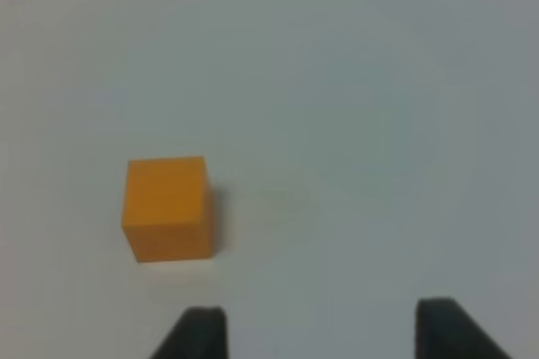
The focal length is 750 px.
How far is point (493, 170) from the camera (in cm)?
42.7
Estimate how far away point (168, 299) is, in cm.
38.7
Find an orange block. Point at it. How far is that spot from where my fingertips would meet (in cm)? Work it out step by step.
Where the fingertips would meet: pixel (314, 344), depth ≈ 12.0 cm
Orange block: pixel (170, 207), depth ≈ 37.4 cm
Ahead = object depth − fingertip depth = 37.4 − 12.0 = 25.4 cm
Right of the fingertips ≈ -6.2 cm
Down from the fingertips ≈ -0.2 cm
Straight-line distance = √(ahead² + right² + down²) = √(25.4² + (-6.2)² + (-0.2)²) = 26.1 cm
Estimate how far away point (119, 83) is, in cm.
48.4
